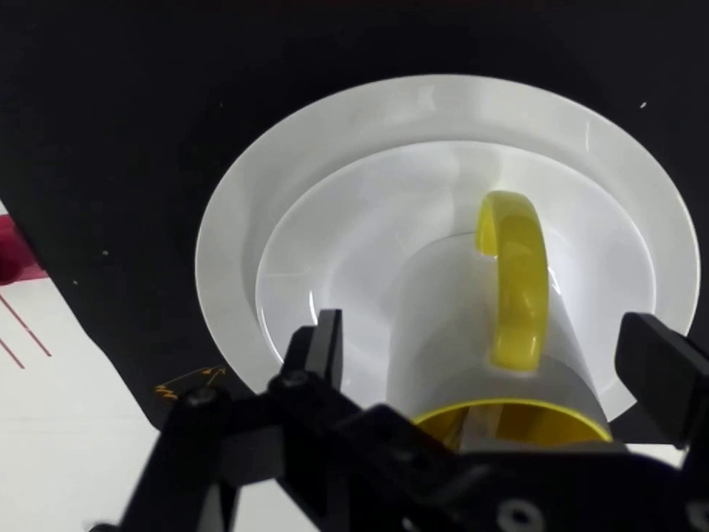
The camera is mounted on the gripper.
Question: Do you have the small white plate in sight? Write 1 for yes and 0 for no.
Answer: 1

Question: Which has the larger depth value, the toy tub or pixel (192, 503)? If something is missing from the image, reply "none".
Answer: none

Question: Pixel (453, 111) is how far from the camera? A rough figure will do.
Answer: Somewhere near 19 cm.

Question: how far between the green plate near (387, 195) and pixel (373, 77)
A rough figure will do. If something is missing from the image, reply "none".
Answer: none

Question: Can you see the wider white plate? Write 1 for yes and 0 for no.
Answer: 1

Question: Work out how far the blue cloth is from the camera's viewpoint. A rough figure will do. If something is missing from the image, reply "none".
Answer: none

